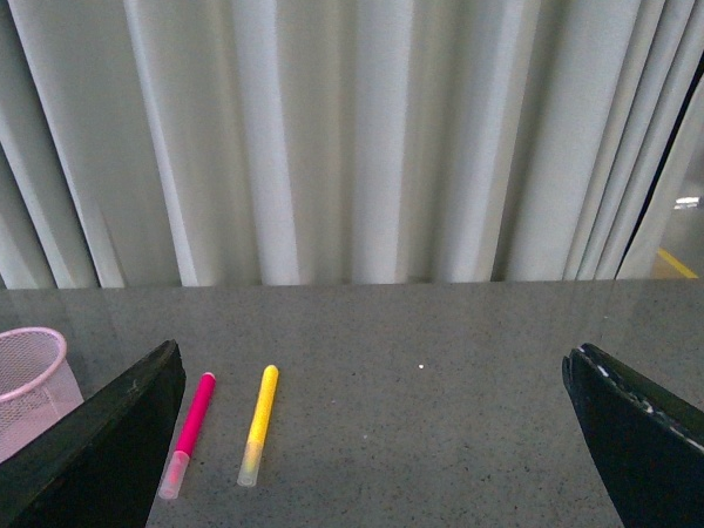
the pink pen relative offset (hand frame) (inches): 5 to the left, 11 down, 8 forward
